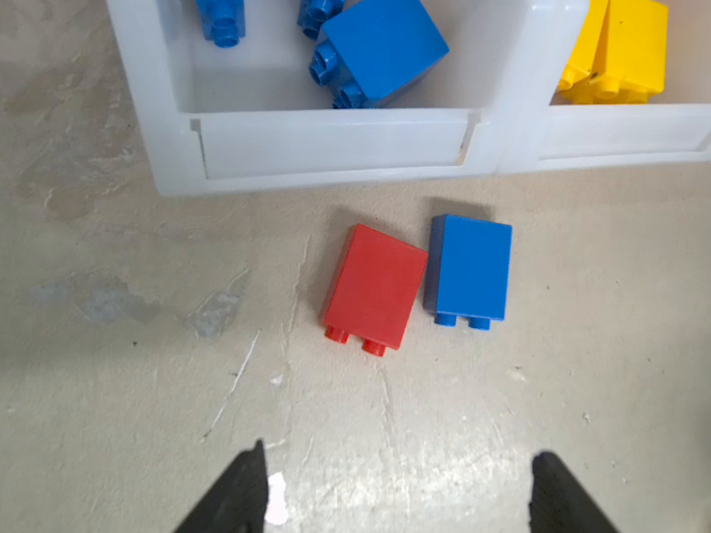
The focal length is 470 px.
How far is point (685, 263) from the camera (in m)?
0.247
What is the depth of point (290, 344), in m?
0.186
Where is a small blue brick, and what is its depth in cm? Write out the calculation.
Pixel: (467, 272)
Opposite edges: (427, 268), (508, 276)
Apparent size = √((508 − 427)² + (276 − 268)²) = 81 px
True size ≈ 3.5 cm
Distance = focal length × true size ÷ apparent size = 470 × 3.5 ÷ 81 = 20.3 cm
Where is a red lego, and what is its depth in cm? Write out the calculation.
Pixel: (379, 275)
Opposite edges: (336, 279), (413, 305)
Apparent size = √((413 − 336)² + (305 − 279)²) = 81 px
True size ≈ 3.2 cm
Distance = focal length × true size ÷ apparent size = 470 × 3.2 ÷ 81 = 18.6 cm
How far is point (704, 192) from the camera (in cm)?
25.4
